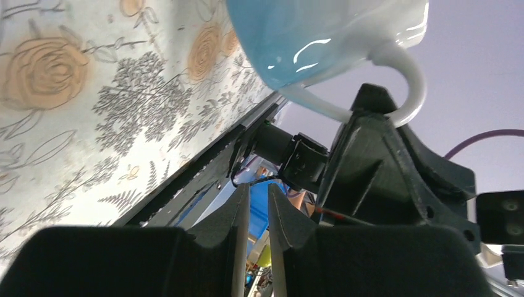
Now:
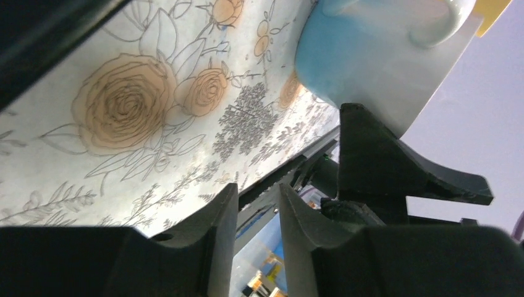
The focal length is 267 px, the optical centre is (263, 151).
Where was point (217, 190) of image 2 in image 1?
[126, 187]
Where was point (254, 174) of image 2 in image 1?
[178, 158]
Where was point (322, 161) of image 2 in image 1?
[263, 128]
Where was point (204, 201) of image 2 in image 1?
[113, 204]
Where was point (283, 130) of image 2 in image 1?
[206, 105]
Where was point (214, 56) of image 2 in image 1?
[39, 19]
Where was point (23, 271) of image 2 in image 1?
on the gripper
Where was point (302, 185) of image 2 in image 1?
[244, 156]
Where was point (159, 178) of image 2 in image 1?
[7, 200]
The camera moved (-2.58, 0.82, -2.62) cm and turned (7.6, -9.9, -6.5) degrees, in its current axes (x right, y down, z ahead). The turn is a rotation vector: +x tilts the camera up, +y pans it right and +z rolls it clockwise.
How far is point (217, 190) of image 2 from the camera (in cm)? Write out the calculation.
In image 1: (126, 187)
Lens distortion: small
Without the rotation = (126, 187) rotated by (-7.6, 9.9, 6.5) degrees = (173, 207)
Shift in x = 173 - 217 = -44 px
Pixels from centre = 173 - 263 = -90 px
Depth = (focal length × move right - pixels from centre × move ahead) / shift = (267 × (-2.58) - (-90) × (-2.62)) / (-44) = (-688.86 - 235.8) / (-44) = -924.66 / (-44) = 21.0 cm
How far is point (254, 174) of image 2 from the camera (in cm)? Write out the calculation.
In image 1: (178, 158)
Lens distortion: small
Without the rotation = (178, 158) rotated by (-7.6, 9.9, 6.5) degrees = (224, 186)
Shift in x = 224 - 254 = -30 px
Pixels from centre = 224 - 263 = -39 px
Depth = (focal length × move right - pixels from centre × move ahead) / shift = (267 × (-2.58) - (-39) × (-2.62)) / (-30) = (-688.86 - 102.18) / (-30) = -791.04 / (-30) = 26.4 cm
